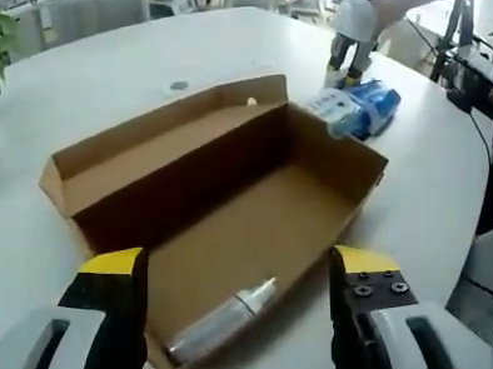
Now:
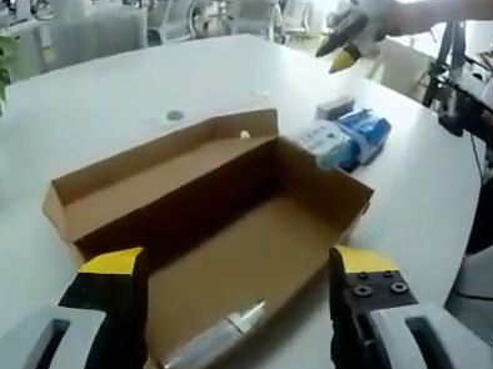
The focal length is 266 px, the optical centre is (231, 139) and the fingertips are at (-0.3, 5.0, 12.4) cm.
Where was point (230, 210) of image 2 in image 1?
[239, 178]
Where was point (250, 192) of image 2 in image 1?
[260, 158]
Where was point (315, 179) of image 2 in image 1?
[328, 146]
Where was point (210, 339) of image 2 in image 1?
[218, 319]
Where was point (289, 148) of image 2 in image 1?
[299, 114]
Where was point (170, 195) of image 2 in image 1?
[175, 164]
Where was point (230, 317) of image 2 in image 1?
[239, 294]
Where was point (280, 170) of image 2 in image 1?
[291, 137]
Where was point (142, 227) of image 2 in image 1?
[144, 197]
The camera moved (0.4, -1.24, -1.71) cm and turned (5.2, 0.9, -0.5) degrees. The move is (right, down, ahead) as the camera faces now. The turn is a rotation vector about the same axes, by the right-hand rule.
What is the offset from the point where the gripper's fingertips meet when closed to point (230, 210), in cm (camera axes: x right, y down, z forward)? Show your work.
In image 1: (239, 178)
Lens distortion: small
Without the rotation = (239, 178) rotated by (-5.2, -0.9, 0.5) degrees = (234, 203)
Parallax in y = 203 − 210 = -7 px, too small to triangulate
Depth ≈ 34.5 cm
Right of the camera ≈ -0.1 cm
Down from the camera ≈ 9.5 cm
From the fingertips = (right, down, depth) − fingertips = (-0.1, 9.5, 34.5) − (-0.3, 5.0, 12.4) = (0.2, 4.5, 22.1) cm
Between the fingers? no
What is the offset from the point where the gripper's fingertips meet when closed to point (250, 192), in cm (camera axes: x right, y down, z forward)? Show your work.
In image 1: (260, 158)
Lens distortion: small
Without the rotation = (260, 158) rotated by (-5.2, -0.9, 0.5) degrees = (256, 183)
Parallax in y = 183 − 192 = -9 px, too small to triangulate
Depth ≈ 36.1 cm
Right of the camera ≈ 2.7 cm
Down from the camera ≈ 7.3 cm
From the fingertips = (right, down, depth) − fingertips = (2.7, 7.3, 36.1) − (-0.3, 5.0, 12.4) = (3.0, 2.3, 23.7) cm
Between the fingers? no
